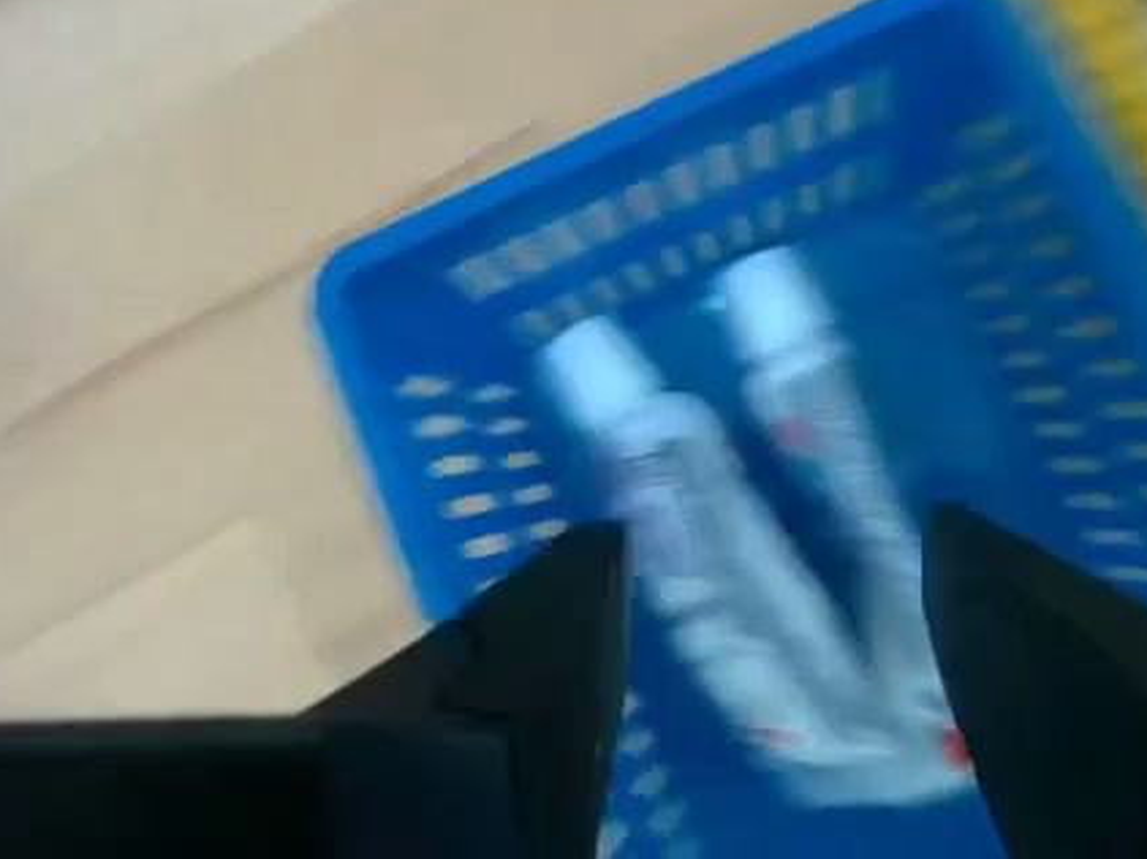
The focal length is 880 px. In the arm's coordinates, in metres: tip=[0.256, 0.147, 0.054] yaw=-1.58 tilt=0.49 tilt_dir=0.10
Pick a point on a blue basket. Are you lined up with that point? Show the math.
Blue basket: pixel (903, 346)
Where the gripper would land: (762, 524)
Error right in the image ≈ 0.028 m
Error up in the image ≈ 0.034 m
Image right, in the arm's axes = (cos(yaw), sin(yaw)) = (cos(-1.58), sin(-1.58)) = (-0.009, -1.000)
Image up, in the arm's axes = (-sin(yaw), cos(yaw)) = (1.000, -0.009)
Move = error right × image right + error up × image up = 0.028 × (-0.009, -1.000) + 0.034 × (1.000, -0.009) = (0.034, -0.028) m
New position = tip + move = (0.256, 0.147) + (0.034, -0.028) = (0.290, 0.119) m
Distance to move = √(0.034² + (-0.028)²) = 0.044 m
Lined up (within 0.02 m)? 0.044 ≥ 0.02, so no
